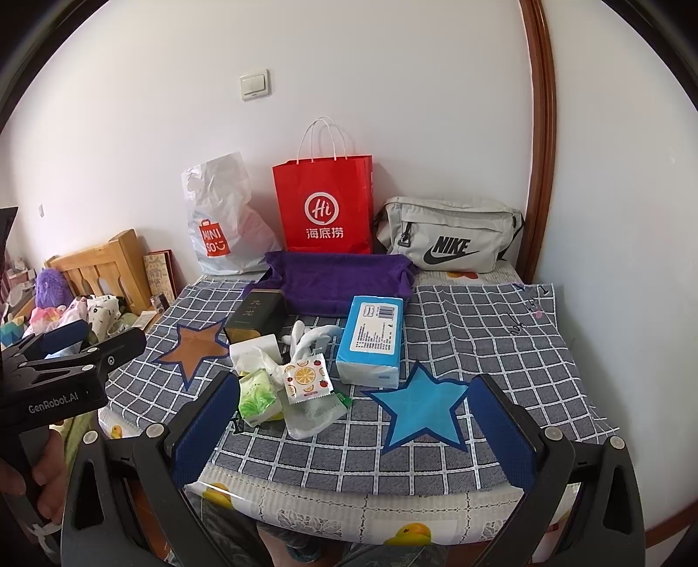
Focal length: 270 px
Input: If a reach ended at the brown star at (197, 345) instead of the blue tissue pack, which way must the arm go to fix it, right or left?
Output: right
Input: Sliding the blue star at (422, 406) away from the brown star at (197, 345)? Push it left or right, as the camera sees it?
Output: right
